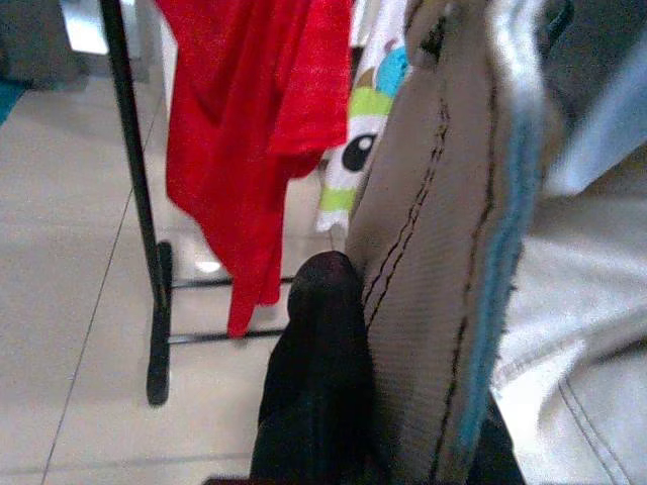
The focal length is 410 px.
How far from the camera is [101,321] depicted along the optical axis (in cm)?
82.6

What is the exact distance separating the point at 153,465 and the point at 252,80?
631 mm

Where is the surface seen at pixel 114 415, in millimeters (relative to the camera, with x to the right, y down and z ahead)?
(-372, 300, 722)

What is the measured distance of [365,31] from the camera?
2.024 ft

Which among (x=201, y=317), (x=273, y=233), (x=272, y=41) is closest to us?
(x=272, y=41)

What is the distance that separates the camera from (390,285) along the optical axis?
0.216 ft

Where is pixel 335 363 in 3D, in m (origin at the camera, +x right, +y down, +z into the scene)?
(0.001, 0.017, 0.061)

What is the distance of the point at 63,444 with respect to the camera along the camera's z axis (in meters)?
0.683

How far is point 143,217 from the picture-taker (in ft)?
2.265

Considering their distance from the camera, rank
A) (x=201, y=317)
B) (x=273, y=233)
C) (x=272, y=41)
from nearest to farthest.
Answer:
1. (x=272, y=41)
2. (x=273, y=233)
3. (x=201, y=317)

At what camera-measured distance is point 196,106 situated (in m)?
0.579

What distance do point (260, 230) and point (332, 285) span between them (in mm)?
570

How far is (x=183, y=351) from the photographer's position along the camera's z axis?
815 millimetres

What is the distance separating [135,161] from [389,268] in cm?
62.4

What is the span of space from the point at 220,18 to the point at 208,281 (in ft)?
1.967

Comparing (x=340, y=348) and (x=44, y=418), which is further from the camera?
(x=44, y=418)

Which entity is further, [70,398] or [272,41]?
[70,398]

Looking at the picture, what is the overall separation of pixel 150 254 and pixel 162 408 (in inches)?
11.10

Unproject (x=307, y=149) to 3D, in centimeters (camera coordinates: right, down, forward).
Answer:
(-2.2, -11.5, 48.9)

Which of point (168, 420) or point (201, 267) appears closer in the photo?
point (168, 420)

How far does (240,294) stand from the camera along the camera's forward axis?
0.749 metres

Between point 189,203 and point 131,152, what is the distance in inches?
5.08

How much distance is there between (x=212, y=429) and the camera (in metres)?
0.735
